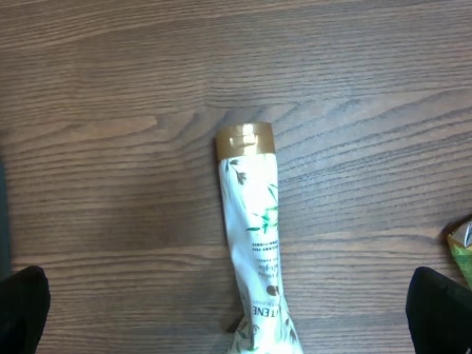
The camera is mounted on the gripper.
fingertip line-up move for the tube at 266,334 ... Right 3.3cm, down 15.0cm
forward reach from the fingertips to the tube at 266,334 ... 10.0cm
